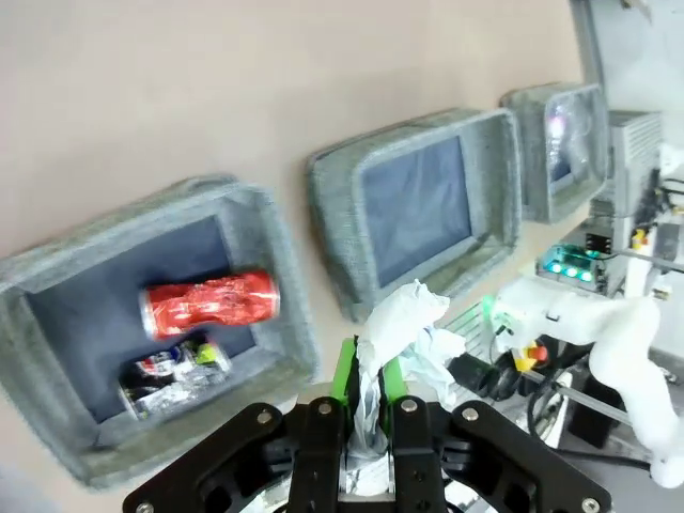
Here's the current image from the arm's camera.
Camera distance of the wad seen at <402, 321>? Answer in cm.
13.3 cm

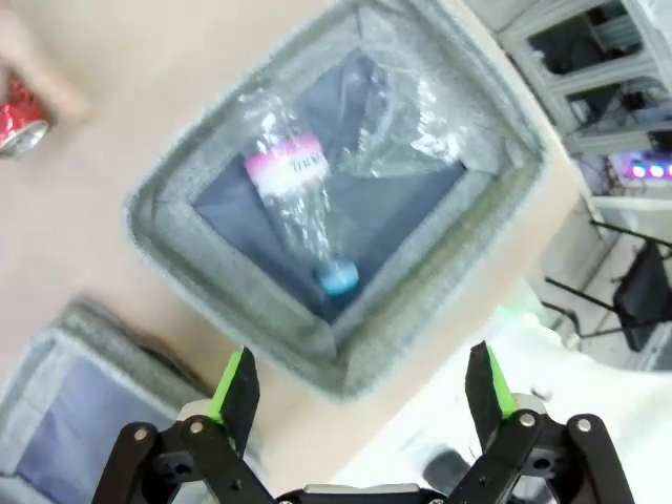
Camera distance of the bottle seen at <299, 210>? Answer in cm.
26.9 cm

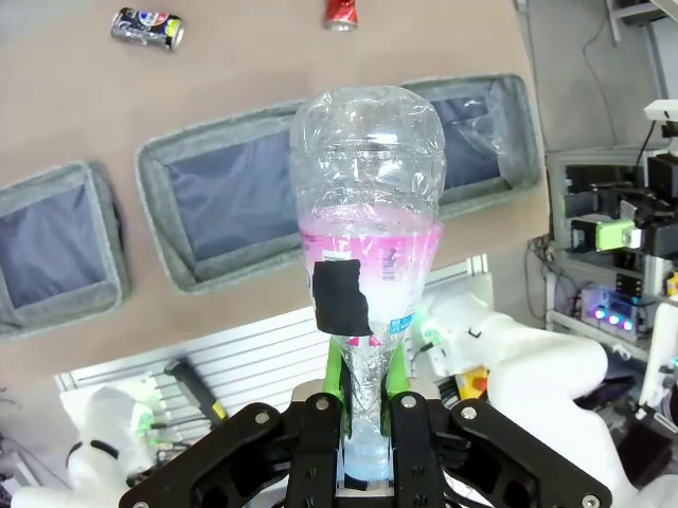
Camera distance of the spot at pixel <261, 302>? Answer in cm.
61.6 cm

